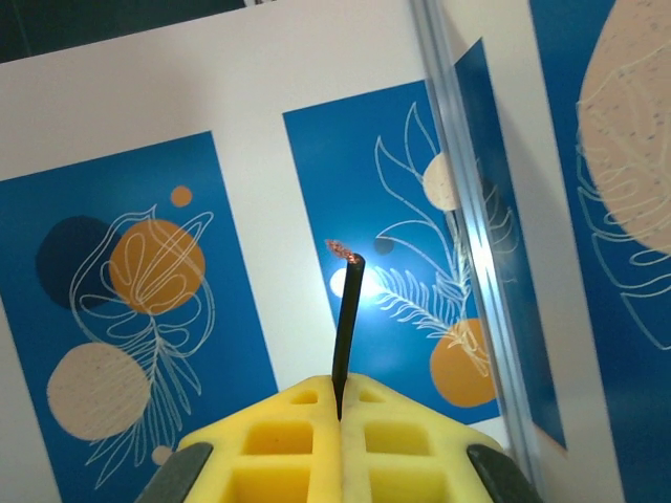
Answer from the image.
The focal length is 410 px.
Question: From where this photo was taken, how far away is the spot at pixel (x=170, y=270)?
Answer: Approximately 27.7in

Question: How far is the spot at pixel (x=466, y=148) from me, looking through this camera?
Answer: Approximately 26.8in

Question: The spot at pixel (x=466, y=148) from the spot at pixel (x=170, y=270), distance?
Answer: Approximately 21.2in

Question: what is distance of the spot at pixel (x=312, y=212) to the camera
Answer: Approximately 27.9in

Question: How far is the spot at pixel (x=380, y=102) from where the picture was taken?
Answer: Approximately 27.8in

Question: how far away is the spot at pixel (x=338, y=70) from the camera in this shot
Answer: Approximately 27.5in

Question: Distance of the spot at pixel (x=118, y=471) from the lens?
Answer: Approximately 28.2in

